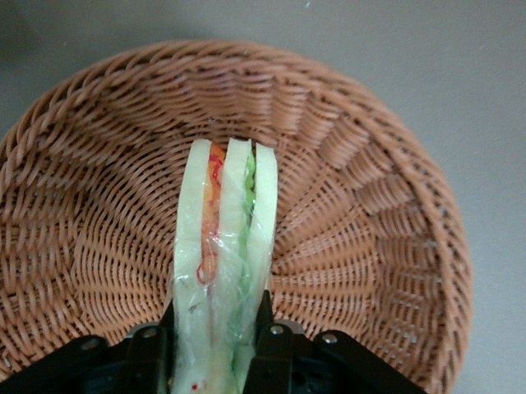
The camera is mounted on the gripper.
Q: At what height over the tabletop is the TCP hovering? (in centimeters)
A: 7.2 cm
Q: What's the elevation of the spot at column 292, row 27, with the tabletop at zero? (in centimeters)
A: 0.0 cm
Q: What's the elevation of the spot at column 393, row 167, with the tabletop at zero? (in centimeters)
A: 4.9 cm
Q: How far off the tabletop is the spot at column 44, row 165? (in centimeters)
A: 4.4 cm
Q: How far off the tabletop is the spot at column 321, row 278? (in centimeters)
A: 1.7 cm
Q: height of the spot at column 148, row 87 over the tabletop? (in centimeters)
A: 4.6 cm
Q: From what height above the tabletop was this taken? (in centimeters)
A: 22.4 cm
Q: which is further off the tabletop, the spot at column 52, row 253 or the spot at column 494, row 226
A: The spot at column 52, row 253
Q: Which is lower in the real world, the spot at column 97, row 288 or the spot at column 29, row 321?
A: The spot at column 97, row 288
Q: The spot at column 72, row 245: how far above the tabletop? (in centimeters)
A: 1.5 cm
